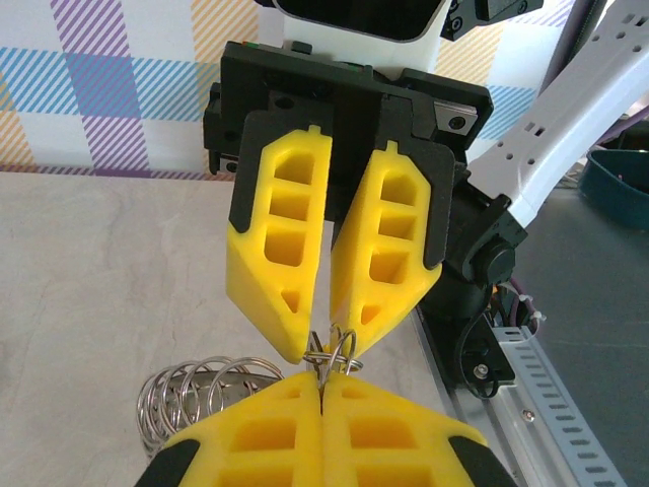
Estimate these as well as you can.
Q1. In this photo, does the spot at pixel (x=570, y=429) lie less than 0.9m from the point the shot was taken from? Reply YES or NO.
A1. YES

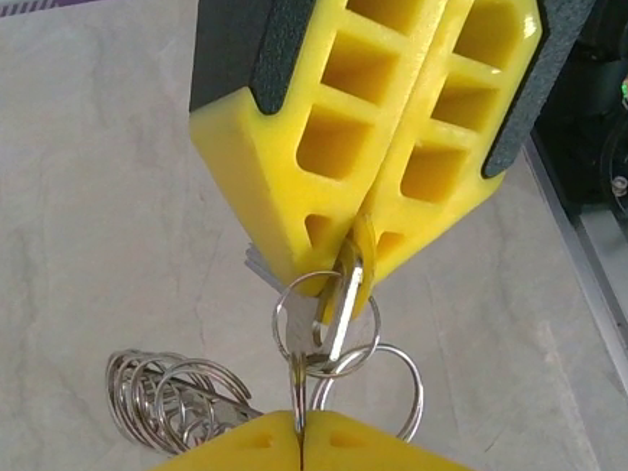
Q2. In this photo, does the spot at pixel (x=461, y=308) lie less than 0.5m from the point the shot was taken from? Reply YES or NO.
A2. YES

